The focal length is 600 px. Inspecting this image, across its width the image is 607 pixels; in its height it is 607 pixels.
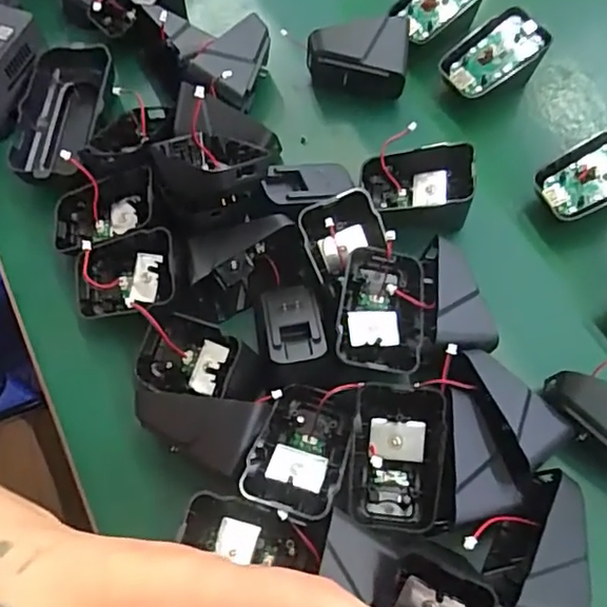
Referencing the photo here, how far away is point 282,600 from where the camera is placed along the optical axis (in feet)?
0.544

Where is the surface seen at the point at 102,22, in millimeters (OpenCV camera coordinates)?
(-149, -207, 463)

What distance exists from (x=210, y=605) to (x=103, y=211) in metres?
0.279

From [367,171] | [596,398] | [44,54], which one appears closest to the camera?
[596,398]

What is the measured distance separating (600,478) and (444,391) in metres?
0.095

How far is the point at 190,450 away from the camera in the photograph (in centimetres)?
29.4

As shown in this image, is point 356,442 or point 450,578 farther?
point 356,442

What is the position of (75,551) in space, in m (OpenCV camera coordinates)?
(-0.073, 0.080, 0.190)

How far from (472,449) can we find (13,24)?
0.398 m

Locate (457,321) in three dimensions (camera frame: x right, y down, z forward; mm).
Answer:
(80, 10, 310)

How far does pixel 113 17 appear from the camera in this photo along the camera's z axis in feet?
1.507

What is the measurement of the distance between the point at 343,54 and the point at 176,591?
13.65 inches

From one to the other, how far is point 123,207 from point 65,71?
12.9cm

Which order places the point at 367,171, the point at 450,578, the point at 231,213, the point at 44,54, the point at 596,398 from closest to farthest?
the point at 450,578 < the point at 596,398 < the point at 231,213 < the point at 367,171 < the point at 44,54

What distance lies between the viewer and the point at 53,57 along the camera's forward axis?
1.441ft

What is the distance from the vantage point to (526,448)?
0.898 feet

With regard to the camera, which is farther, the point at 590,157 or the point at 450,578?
the point at 590,157

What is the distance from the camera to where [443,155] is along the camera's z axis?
37.0 cm

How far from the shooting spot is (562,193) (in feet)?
1.231

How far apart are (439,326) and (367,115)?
0.194 m

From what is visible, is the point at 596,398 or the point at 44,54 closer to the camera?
the point at 596,398

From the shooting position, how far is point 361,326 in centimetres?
32.6

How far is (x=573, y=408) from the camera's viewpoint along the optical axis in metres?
0.288
